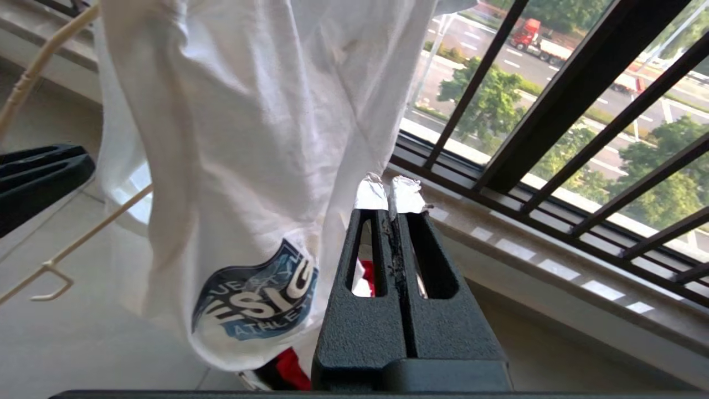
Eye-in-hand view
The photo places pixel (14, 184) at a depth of 6.6 inches.
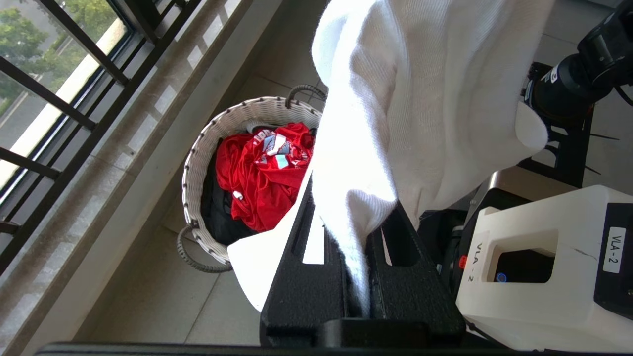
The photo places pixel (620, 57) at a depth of 16.9 inches.
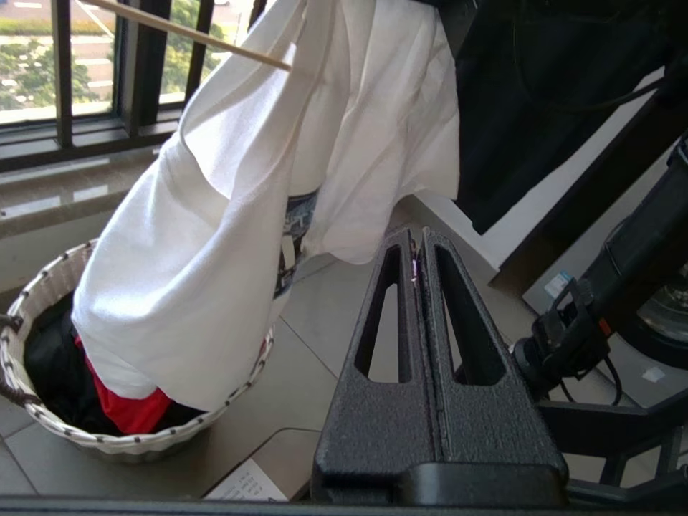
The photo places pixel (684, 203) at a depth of 16.5 inches.
